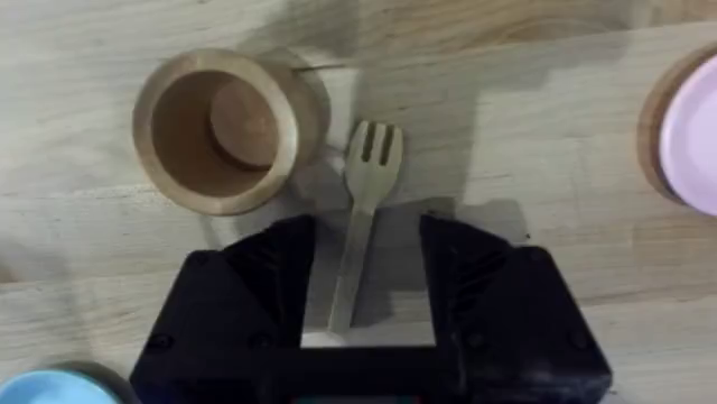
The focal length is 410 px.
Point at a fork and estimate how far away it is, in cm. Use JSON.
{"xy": [370, 168], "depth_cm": 19.5}
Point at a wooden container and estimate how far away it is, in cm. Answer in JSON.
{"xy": [219, 128], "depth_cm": 18.8}
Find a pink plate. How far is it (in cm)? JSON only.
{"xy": [692, 134], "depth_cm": 19.0}
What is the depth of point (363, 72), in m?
0.191
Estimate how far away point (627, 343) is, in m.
0.223
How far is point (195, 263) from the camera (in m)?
0.158
